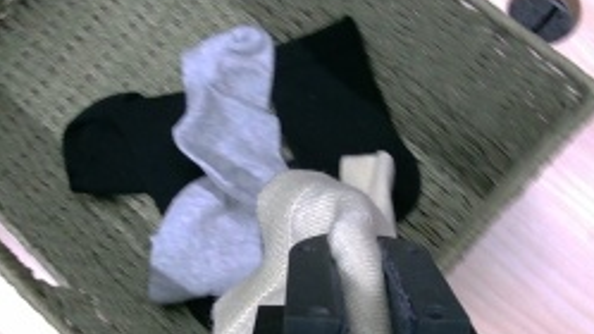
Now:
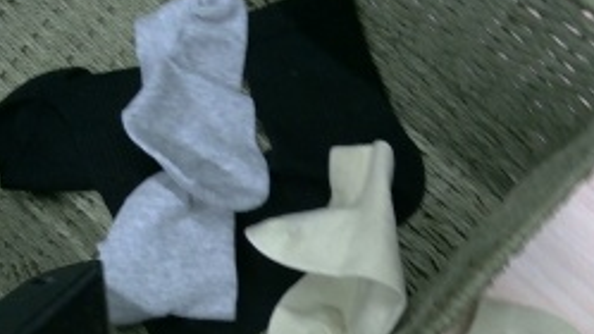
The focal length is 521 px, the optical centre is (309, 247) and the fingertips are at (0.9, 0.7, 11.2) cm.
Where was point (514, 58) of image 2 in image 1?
[488, 85]
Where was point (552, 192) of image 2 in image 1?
[507, 187]
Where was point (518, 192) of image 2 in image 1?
[494, 192]
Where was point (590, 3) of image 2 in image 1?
[536, 46]
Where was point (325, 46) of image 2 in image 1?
[338, 74]
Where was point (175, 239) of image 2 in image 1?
[214, 232]
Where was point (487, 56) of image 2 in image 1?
[469, 83]
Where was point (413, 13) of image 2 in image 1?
[410, 48]
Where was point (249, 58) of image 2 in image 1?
[275, 84]
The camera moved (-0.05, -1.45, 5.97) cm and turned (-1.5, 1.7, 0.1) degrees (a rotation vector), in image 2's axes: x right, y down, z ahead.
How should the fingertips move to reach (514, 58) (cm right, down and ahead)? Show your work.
In image 1: (488, 85)
Lens distortion: small
Without the rotation = (488, 85) rotated by (1.5, -1.7, -0.1) degrees = (472, 71)
Disparity in x = 472 − 514 = -42 px
Pixels from centre = 472 − 309 = 163 px
Depth = (focal length × move right − pixels from centre × move ahead) ÷ disparity = (521 × (-0.05) − 163 × 5.97) ÷ (-42) = (-26.05 − 973.11) ÷ (-42) = -999.16 ÷ (-42) = 23.8 cm
Right of the camera = (x − centre x) × depth ÷ focal length = (514 − 309) × 23.8 ÷ 521 = 9.4 cm
Down from the camera = (y − centre y) × depth ÷ focal length = (58 − 247) × 23.8 ÷ 521 = -8.6 cm
Offset = (right, down, depth) − fingertips = (9.4, -8.6, 23.8) − (0.9, 0.7, 11.2) = (8.5, -9.3, 12.6) cm
Is that point where the fingertips would close? no
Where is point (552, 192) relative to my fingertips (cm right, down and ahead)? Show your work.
In image 1: (507, 187)
Lens distortion: small
Without the rotation = (507, 187) rotated by (1.5, -1.7, -0.1) degrees = (490, 174)
Disparity in x = 490 − 552 = -62 px
Pixels from centre = 490 − 309 = 181 px
Depth = (focal length × move right − pixels from centre × move ahead) ÷ disparity = (521 × (-0.05) − 181 × 5.97) ÷ (-62) = (-26.05 − 1080.57) ÷ (-62) = -1106.62 ÷ (-62) = 17.8 cm
Right of the camera = (x − centre x) × depth ÷ focal length = (552 − 309) × 17.8 ÷ 521 = 8.3 cm
Down from the camera = (y − centre y) × depth ÷ focal length = (192 − 247) × 17.8 ÷ 521 = -1.9 cm
Offset = (right, down, depth) − fingertips = (8.3, -1.9, 17.8) − (0.9, 0.7, 11.2) = (7.4, -2.6, 6.6) cm
Is that point where the fingertips would close? no
